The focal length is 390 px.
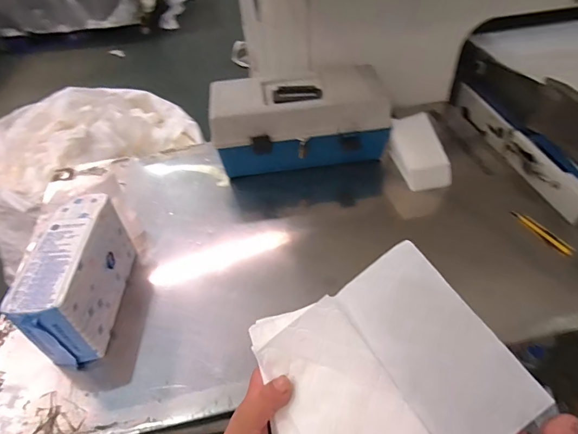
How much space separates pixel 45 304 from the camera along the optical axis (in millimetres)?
538

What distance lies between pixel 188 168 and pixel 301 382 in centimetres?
76.5

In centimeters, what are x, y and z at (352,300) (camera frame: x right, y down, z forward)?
(5.6, 7.3, 33.8)

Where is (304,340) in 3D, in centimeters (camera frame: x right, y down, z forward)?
(1.4, 10.6, 33.2)

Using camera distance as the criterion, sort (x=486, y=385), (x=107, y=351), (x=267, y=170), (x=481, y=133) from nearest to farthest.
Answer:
(x=486, y=385) → (x=107, y=351) → (x=267, y=170) → (x=481, y=133)

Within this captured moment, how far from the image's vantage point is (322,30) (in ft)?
3.107

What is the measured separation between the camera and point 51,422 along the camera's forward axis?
0.571 m

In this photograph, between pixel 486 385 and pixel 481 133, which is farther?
pixel 481 133

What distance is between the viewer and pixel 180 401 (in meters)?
0.582

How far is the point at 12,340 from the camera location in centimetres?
67.8

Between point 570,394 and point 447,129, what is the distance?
1.039 meters

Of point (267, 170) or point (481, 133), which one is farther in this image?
point (481, 133)

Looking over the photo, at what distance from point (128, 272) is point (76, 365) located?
0.609 feet

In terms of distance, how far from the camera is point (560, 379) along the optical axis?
4.464 feet

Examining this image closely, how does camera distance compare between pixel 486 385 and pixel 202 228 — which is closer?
pixel 486 385

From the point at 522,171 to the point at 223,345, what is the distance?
2.790 feet

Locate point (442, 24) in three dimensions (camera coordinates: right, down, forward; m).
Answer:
(0.396, -0.496, 0.998)

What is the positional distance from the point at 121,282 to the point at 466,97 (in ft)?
3.482

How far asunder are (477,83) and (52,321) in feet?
3.997

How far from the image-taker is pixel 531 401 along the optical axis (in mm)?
272

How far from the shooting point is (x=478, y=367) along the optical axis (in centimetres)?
28.7

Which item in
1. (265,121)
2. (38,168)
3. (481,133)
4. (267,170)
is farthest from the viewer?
(38,168)

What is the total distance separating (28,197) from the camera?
141.0 centimetres
